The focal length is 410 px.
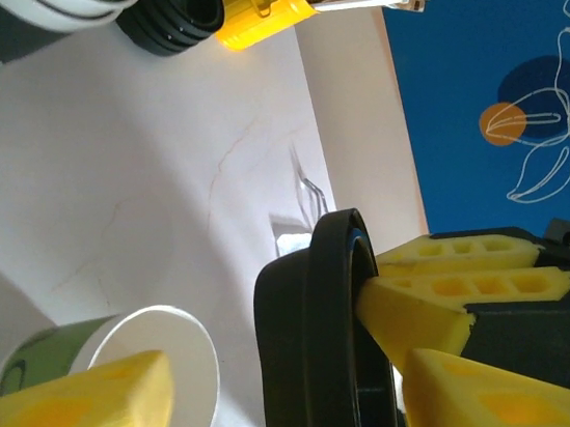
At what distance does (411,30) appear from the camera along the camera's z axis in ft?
2.059

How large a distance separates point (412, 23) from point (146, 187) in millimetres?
495

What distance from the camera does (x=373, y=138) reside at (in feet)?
2.248

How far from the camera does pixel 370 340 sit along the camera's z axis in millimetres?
147

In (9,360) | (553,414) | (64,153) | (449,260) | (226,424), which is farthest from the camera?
(226,424)

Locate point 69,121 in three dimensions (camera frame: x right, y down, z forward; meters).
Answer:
(-0.160, -0.068, 0.299)

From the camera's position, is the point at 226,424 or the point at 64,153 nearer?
the point at 64,153

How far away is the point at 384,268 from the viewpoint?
15.0 centimetres

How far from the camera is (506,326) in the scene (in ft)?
0.364

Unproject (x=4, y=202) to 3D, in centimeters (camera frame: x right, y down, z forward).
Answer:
(-17.8, -0.7, 25.3)

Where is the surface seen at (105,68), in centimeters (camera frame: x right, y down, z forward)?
(-14.9, -12.0, 33.5)

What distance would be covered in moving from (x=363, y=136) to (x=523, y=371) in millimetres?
607

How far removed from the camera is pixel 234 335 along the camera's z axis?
0.415 meters

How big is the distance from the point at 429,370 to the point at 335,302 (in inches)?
1.13

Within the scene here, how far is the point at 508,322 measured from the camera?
0.111 meters

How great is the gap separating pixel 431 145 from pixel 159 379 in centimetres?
63.0

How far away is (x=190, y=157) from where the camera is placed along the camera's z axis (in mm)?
404

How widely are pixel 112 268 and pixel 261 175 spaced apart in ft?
0.782

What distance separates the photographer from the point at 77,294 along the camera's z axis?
0.284 metres

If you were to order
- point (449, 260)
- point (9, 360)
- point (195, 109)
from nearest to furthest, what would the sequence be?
1. point (449, 260)
2. point (9, 360)
3. point (195, 109)

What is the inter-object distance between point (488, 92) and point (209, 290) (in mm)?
487

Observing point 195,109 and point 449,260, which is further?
point 195,109

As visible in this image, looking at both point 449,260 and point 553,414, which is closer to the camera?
point 553,414
